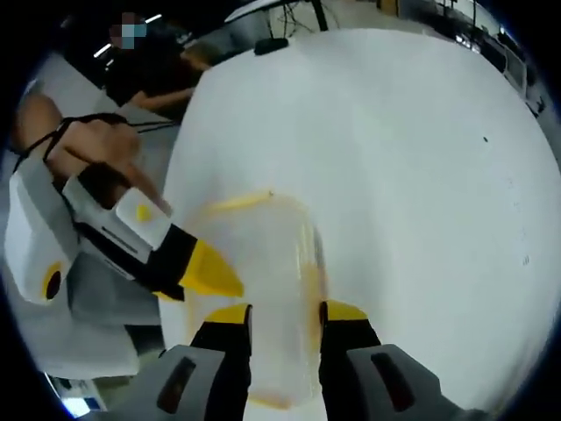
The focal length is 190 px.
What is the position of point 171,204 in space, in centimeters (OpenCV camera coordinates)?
(-19.6, -1.9, 28.5)

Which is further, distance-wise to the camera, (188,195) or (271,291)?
(188,195)

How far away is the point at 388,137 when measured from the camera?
202mm

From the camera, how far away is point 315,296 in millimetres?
178

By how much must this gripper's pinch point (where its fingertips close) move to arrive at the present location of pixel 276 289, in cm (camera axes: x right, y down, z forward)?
(-1.8, 2.6, 6.4)

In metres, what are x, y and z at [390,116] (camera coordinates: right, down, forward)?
(0.157, -0.145, 0.209)

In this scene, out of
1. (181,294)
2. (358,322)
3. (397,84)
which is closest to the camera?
(358,322)

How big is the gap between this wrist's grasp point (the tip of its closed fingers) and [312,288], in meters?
0.061

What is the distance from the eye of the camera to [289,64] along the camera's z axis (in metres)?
0.315

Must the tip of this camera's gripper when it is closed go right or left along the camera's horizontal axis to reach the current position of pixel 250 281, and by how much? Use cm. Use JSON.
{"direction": "left", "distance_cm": 4.9}

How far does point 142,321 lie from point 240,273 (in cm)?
21.4

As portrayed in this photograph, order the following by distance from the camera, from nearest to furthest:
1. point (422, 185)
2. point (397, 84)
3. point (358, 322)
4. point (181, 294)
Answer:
point (358, 322) → point (181, 294) → point (422, 185) → point (397, 84)

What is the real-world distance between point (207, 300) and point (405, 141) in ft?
1.097

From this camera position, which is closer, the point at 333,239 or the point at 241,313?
the point at 241,313

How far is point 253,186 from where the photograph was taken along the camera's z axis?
9.43 inches

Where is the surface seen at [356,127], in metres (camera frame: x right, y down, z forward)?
(0.100, -0.120, 0.219)

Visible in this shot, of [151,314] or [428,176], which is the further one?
[151,314]

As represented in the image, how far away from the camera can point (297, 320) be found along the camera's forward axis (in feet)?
0.575

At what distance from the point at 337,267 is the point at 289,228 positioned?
2.66 inches

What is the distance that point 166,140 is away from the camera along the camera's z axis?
1.133 feet

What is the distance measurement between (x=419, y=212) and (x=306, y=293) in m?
0.154

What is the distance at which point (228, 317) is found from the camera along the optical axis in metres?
0.080

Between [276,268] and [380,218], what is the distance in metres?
0.126

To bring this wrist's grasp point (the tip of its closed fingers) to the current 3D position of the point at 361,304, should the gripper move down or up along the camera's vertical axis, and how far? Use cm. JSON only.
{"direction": "down", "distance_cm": 3.5}

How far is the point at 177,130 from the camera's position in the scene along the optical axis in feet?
1.184

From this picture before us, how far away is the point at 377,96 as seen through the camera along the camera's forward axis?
0.225 meters

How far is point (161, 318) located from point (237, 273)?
184mm
